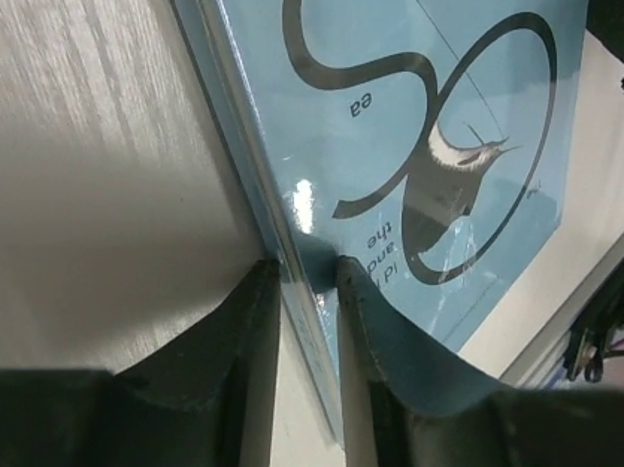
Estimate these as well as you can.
Tell me how far it is between point (x=96, y=333) and point (x=120, y=223). Measure in centimeters. Answer: roughly 2.5 cm
From the camera, how far is point (x=132, y=139), in centimeters? Answer: Point (x=132, y=139) sits about 10.6 cm away.
Which sits further from the lens, point (x=44, y=176) or point (x=96, y=333)? Answer: Point (x=96, y=333) sits farther back.
I want to know how far point (x=120, y=223) is from the camera. Measure in centimeters. Answer: I'd estimate 11.2 cm.
depth from camera for point (x=488, y=140)
Measure in centimeters. Answer: 20.0 cm, roughly.
Tell me how far it is between point (x=300, y=246) and point (x=488, y=140). Measure in centimeters. Answer: The distance is about 9.0 cm.
Depth-wise, point (x=300, y=246) or point (x=118, y=254): which comes first? Answer: That's point (x=118, y=254).
